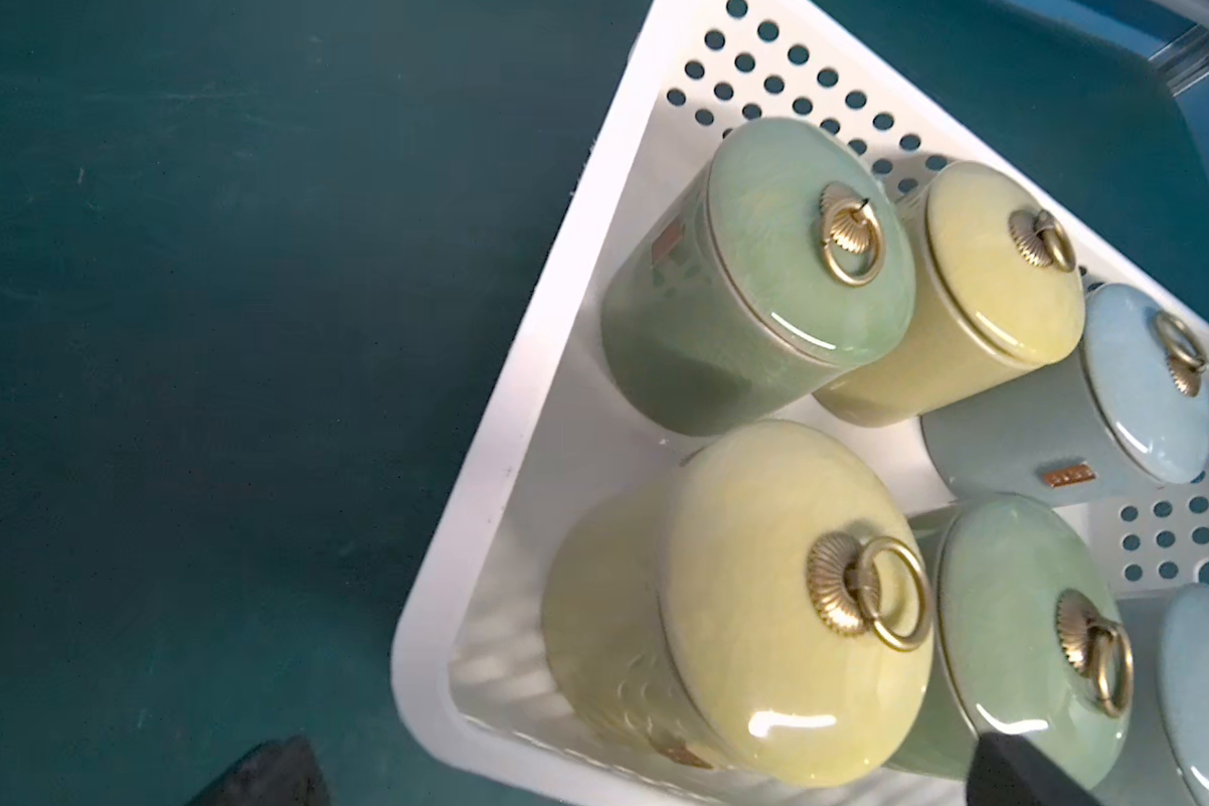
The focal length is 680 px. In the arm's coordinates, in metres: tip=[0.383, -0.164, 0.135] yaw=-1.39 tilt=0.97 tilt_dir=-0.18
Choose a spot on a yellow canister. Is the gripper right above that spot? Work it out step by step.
Yellow canister: pixel (999, 286)
Going straight down, the gripper lands at: (457, 709)
Error right in the image: about 0.142 m
Error up in the image: about 0.116 m
Image right, in the arm's axes = (cos(yaw), sin(yaw)) = (cos(-1.39), sin(-1.39)) = (0.180, -0.984)
Image up, in the arm's axes = (-sin(yaw), cos(yaw)) = (0.984, 0.180)
Move = error right * image right + error up * image up = 0.142 * (0.180, -0.984) + 0.116 * (0.984, 0.180) = (0.140, -0.119) m
New position = tip + move = (0.383, -0.164) + (0.140, -0.119) = (0.523, -0.283) m
Distance to move = sqrt(0.140^2 + (-0.119)^2) = 0.184 m
Lined up (within 0.02 m)? 0.184 >= 0.02, so no
